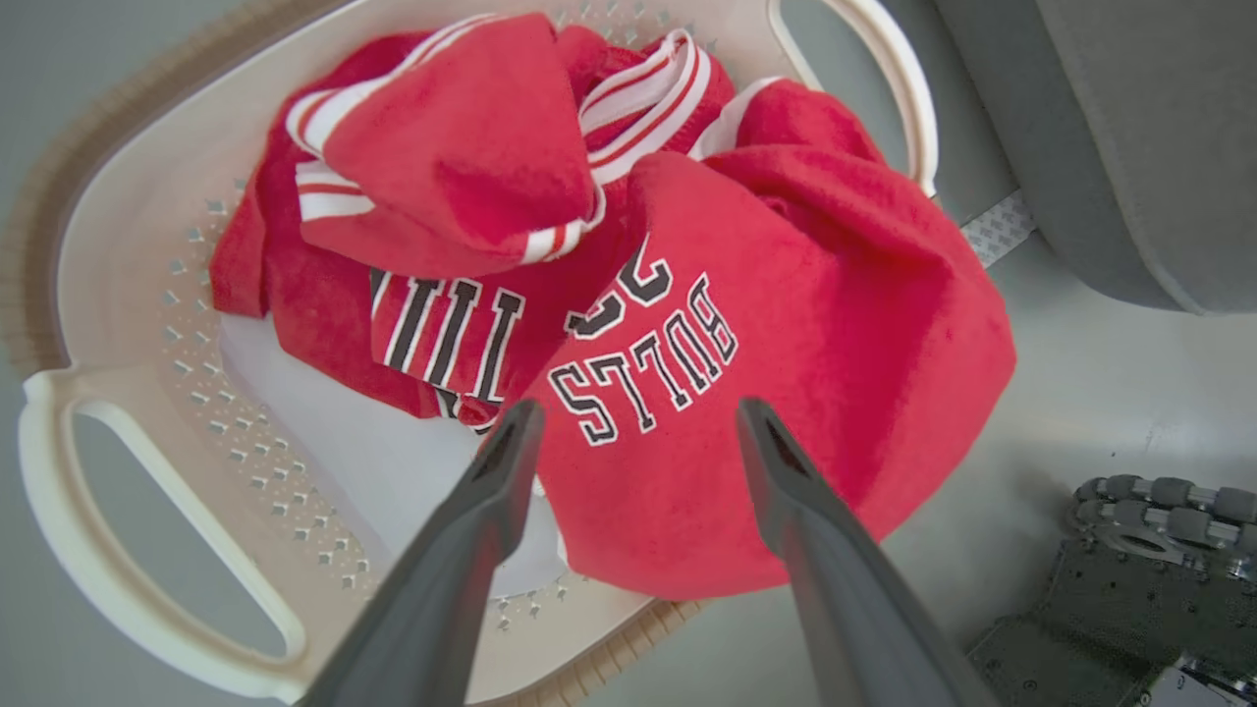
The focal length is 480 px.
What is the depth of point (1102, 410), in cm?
41.8
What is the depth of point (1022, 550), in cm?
39.0
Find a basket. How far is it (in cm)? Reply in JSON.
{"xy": [129, 197], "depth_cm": 14.0}
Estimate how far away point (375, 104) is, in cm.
12.8
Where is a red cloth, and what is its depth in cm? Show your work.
Location: (805, 296)
Opposite edges: (543, 480), (957, 230)
Span in the image = √((957 − 543)² + (480 − 230)²) = 484 px
Physical span ≈ 15.0 cm
Depth = focal length × physical span / span in the image = 480 × 15.0 / 484 = 14.9 cm
